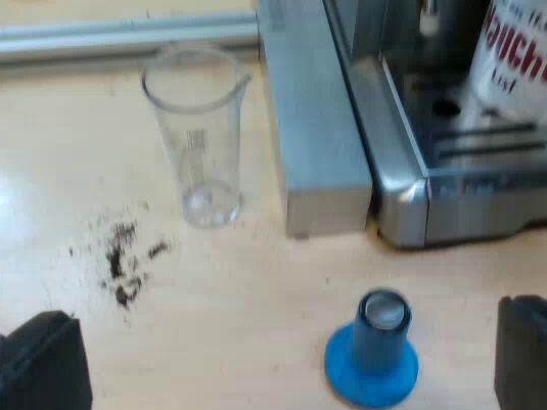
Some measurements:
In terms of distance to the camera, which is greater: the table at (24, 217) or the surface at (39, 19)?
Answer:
The farther one is the surface at (39, 19).
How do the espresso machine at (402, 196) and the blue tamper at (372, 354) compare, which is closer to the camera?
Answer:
The blue tamper sits closer.
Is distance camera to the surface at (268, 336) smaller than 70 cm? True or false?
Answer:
True
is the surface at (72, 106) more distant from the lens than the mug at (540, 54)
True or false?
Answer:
True
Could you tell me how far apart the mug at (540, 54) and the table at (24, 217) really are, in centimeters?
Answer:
Approximately 32.9 cm.
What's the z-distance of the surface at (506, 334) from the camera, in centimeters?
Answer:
Around 11.3 cm.
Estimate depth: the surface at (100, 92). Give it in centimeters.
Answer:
Roughly 48.1 cm from the viewpoint.
